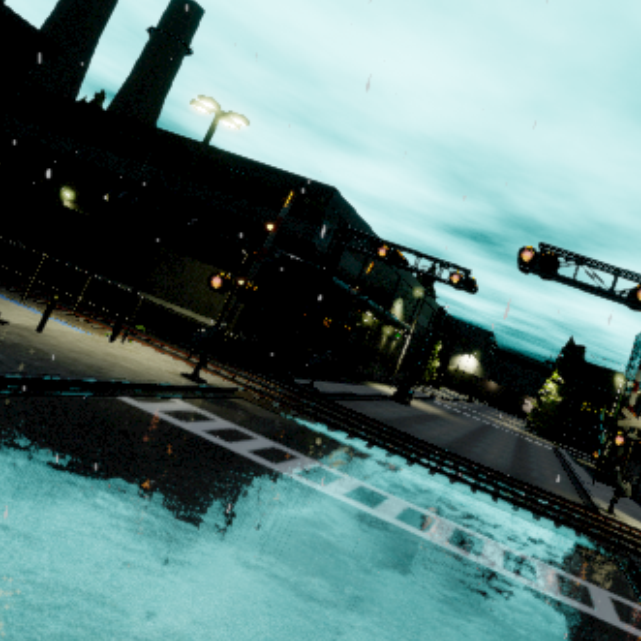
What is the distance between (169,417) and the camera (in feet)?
59.0

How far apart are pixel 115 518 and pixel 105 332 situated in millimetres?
18684

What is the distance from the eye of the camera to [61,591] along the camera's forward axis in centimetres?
793

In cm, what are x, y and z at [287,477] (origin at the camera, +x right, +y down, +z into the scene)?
(-63, 377, 1613)

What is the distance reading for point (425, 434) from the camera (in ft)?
118

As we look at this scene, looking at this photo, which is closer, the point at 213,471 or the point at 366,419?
the point at 213,471

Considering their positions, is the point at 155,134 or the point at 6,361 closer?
the point at 6,361

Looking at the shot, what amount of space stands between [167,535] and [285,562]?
1917 millimetres

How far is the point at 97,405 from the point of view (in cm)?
1654

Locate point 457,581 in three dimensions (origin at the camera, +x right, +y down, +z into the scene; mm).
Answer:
(2853, 5186, 12771)

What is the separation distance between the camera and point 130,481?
39.8 feet

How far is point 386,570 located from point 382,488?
6.51 metres

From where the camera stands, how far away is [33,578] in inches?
316

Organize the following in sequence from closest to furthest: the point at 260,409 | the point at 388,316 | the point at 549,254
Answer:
1. the point at 549,254
2. the point at 260,409
3. the point at 388,316

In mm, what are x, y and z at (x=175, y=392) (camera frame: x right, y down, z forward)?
(-4357, 2172, 21318)

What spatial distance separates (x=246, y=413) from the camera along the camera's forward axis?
2257cm

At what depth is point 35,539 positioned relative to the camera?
8932mm

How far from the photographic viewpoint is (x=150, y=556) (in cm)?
948

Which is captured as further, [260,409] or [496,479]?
[496,479]

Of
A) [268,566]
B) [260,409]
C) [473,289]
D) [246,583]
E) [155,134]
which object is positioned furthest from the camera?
[155,134]

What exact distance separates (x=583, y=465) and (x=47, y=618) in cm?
5747

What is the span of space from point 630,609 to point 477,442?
92.7 feet

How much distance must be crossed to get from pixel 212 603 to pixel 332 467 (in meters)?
10.4
